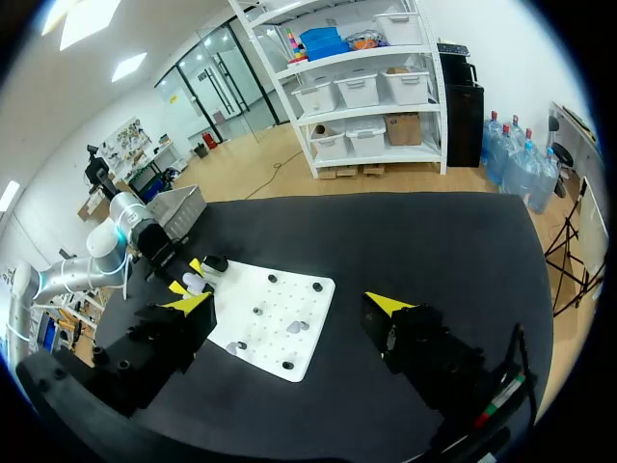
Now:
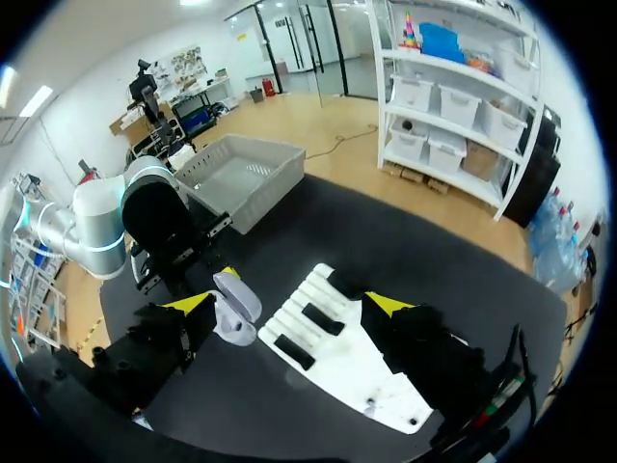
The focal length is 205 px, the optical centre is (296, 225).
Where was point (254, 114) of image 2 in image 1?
[203, 169]
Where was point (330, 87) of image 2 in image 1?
[261, 122]
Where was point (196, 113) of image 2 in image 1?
[151, 183]
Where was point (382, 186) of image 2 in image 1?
[322, 190]
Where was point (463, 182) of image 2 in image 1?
[396, 156]
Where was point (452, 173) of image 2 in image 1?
[382, 152]
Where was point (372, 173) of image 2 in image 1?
[310, 184]
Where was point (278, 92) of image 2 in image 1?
[219, 142]
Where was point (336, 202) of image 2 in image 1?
[224, 212]
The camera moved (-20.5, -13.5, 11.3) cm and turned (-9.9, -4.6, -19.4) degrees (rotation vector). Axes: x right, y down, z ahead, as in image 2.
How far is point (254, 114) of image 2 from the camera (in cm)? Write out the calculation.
Same point in image 1: (203, 169)
Lens distortion: too large to triangulate
Estimated depth: about 305.8 cm
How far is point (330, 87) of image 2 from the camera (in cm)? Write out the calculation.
Same point in image 1: (261, 122)
Lens distortion: too large to triangulate
Estimated depth: about 293.6 cm
